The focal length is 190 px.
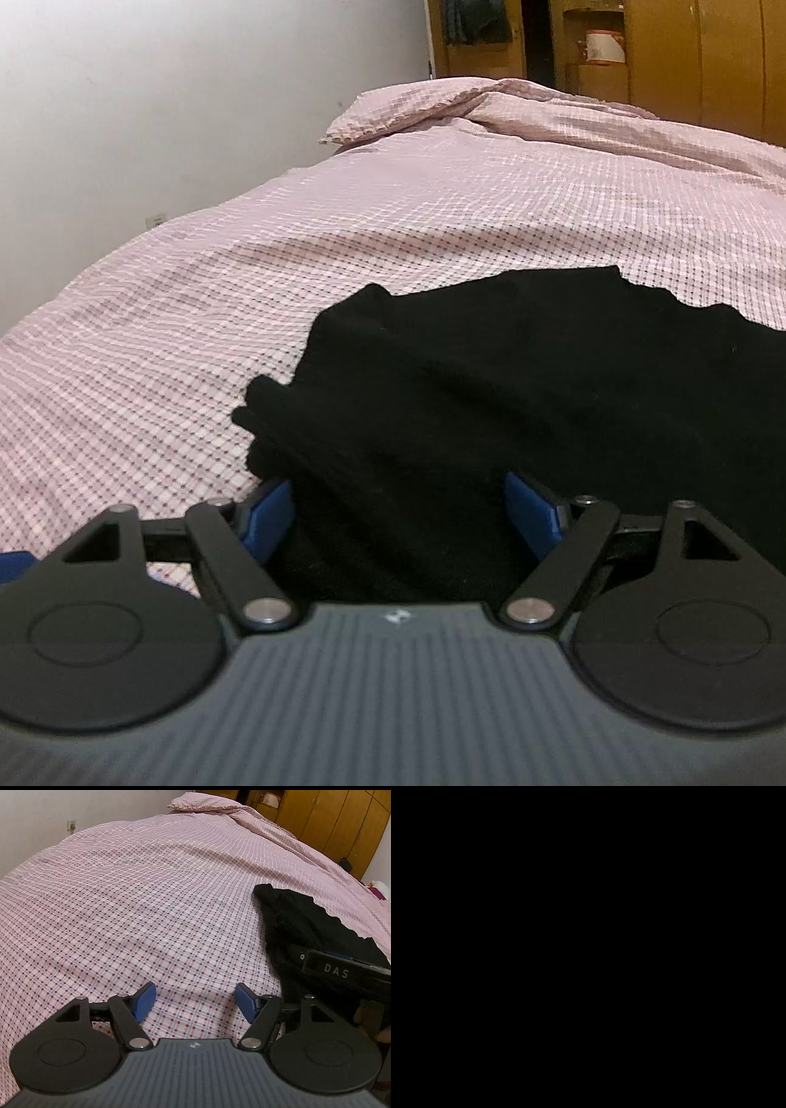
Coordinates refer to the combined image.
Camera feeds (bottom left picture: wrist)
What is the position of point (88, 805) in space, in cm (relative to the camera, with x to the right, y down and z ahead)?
(-89.9, -118.5, 104.5)

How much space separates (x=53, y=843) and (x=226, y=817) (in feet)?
4.12

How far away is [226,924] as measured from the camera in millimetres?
237

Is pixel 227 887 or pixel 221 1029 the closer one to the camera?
pixel 221 1029

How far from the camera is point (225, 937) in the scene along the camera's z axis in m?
0.22

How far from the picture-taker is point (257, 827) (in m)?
0.79

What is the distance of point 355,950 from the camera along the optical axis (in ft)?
0.96

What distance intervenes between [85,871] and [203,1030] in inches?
10.73

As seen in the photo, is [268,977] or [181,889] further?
[181,889]

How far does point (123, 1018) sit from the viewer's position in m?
0.08

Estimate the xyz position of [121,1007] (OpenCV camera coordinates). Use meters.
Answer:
(-0.037, 0.030, 0.088)

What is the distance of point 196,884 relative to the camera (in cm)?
28.8

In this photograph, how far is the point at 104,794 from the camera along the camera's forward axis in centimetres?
112.4

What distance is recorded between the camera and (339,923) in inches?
14.19

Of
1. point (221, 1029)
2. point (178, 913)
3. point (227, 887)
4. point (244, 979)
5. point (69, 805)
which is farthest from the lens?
point (69, 805)

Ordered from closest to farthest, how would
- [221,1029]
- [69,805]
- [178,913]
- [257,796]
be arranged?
[221,1029]
[178,913]
[69,805]
[257,796]

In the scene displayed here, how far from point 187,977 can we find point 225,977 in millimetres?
38

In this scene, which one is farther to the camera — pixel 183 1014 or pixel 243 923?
pixel 243 923

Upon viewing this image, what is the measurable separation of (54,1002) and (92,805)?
5.762 ft

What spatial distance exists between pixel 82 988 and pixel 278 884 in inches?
16.77

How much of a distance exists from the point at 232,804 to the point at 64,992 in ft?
3.67

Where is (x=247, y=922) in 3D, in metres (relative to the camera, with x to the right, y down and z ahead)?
(0.071, -0.037, 0.252)

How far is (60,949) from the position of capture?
15.4 centimetres
